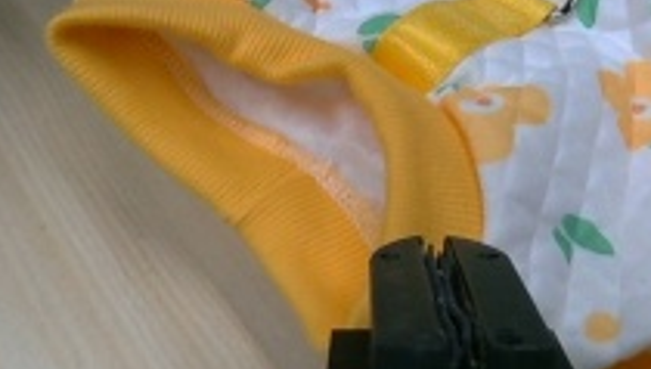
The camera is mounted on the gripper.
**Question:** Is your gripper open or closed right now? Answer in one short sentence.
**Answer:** My gripper is closed, or very nearly so.

**Question:** Now find how far pixel (420,125) is from the garment at (649,66). Use centimetres.
**Answer:** ~7.1 centimetres

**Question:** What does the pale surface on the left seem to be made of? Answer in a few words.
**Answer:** Light wood or wood-effect laminate

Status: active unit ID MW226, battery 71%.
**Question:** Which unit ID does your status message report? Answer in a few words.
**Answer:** Unit ID MW226

**Question:** What's the camera depth reading for pixel (38,289) in centimetres?
**Answer:** ~18.0 centimetres

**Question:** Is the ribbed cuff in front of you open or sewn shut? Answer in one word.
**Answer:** Open

